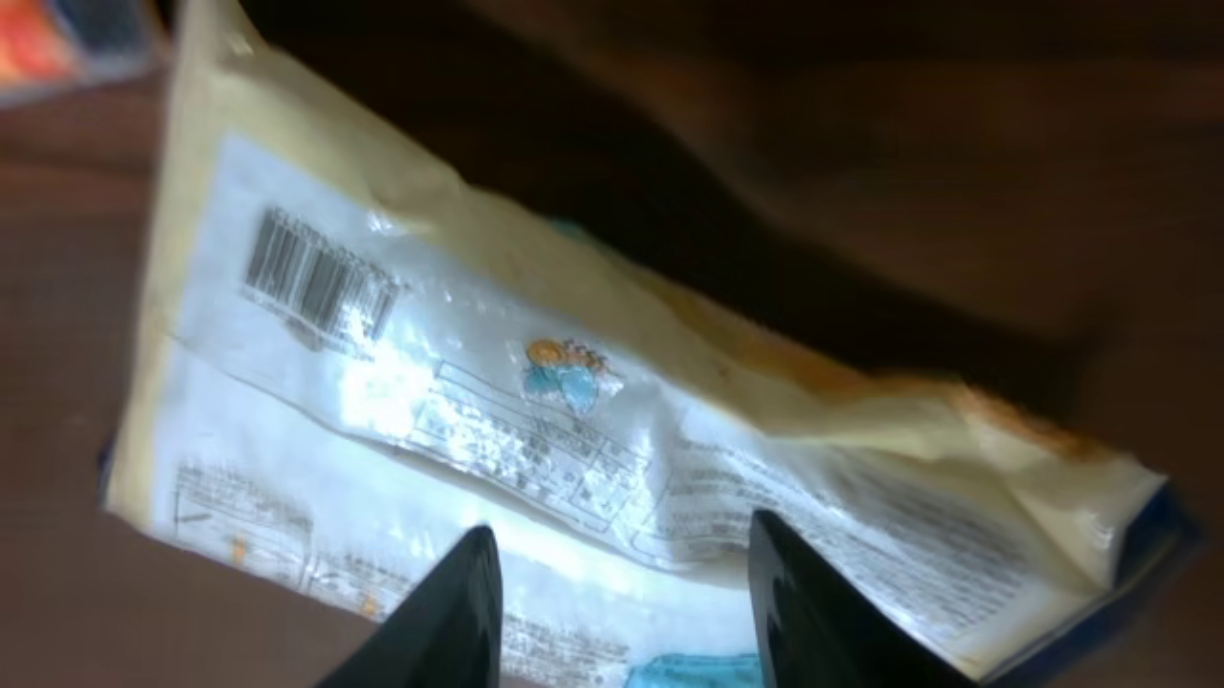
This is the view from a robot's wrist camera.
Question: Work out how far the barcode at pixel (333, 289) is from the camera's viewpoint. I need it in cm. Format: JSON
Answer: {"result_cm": 13}

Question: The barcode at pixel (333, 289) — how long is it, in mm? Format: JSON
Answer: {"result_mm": 31}

